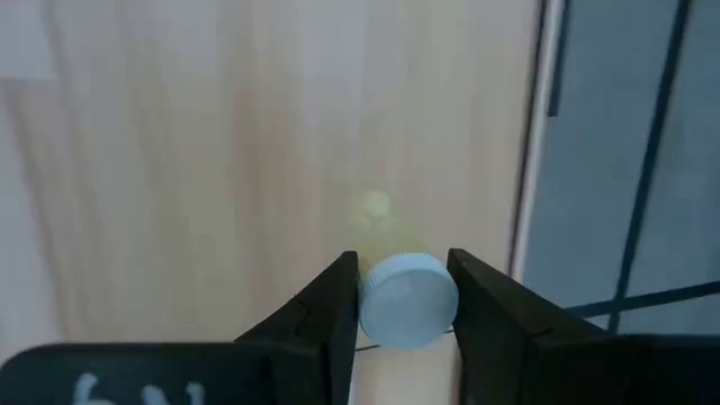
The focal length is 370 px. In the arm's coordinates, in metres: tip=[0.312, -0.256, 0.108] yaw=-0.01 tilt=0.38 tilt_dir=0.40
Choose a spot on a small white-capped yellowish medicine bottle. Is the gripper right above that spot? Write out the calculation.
Small white-capped yellowish medicine bottle: pixel (407, 298)
Going straight down, the gripper lands at: (400, 266)
Gap right in the image ≈ -0.006 m
Gap up in the image ≈ -0.001 m
Image right, in the arm's axes = (cos(yaw), sin(yaw)) = (cos(-0.01), sin(-0.01)) = (1.000, -0.010)
Image up, in the arm's axes = (-sin(yaw), cos(yaw)) = (0.010, 1.000)
Move = gap right × image right + gap up × image up = -0.006 × (1.000, -0.010) + (-0.001) × (0.010, 1.000) = (-0.006, -0.001) m
Target = tip + move = (0.312, -0.256) + (-0.006, -0.001) = (0.306, -0.257) m
Distance to move = √((-0.006)² + (-0.001)²) = 0.006 m
Lined up (within 0.02 m)? 0.006 < 0.02, so yes
